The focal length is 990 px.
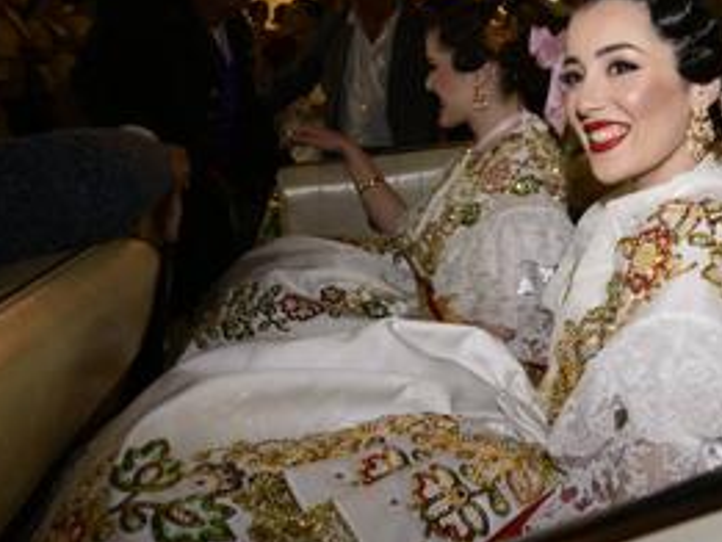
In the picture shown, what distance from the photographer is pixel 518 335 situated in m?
2.72

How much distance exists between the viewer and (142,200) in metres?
1.81

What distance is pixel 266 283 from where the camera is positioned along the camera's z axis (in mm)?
2952

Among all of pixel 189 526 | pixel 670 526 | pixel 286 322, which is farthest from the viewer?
pixel 286 322

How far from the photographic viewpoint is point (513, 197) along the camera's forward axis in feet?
9.20

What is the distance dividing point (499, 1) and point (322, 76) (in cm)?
372

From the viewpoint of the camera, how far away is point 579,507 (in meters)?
1.54

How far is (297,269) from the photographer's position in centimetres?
301

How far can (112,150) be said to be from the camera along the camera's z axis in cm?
178

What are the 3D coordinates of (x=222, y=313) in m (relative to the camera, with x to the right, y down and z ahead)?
(-0.39, 0.12, 3.01)

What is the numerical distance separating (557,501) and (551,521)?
1.4 inches

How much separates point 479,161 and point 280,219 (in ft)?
4.28

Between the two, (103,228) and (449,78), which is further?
(449,78)

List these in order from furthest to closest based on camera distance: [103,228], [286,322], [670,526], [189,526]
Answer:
1. [286,322]
2. [103,228]
3. [189,526]
4. [670,526]

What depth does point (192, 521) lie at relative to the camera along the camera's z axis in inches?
59.1

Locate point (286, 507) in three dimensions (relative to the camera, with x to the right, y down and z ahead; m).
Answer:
(-0.10, 0.34, 1.54)

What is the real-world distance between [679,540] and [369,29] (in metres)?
4.18

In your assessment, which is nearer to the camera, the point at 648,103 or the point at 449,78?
the point at 648,103

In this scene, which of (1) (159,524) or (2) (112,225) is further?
(2) (112,225)

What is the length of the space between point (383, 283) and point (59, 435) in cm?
159

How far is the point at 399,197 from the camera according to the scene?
3652 mm

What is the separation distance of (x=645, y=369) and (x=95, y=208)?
0.94 metres

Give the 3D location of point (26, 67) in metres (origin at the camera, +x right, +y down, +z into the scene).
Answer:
(-2.30, -1.44, 7.28)
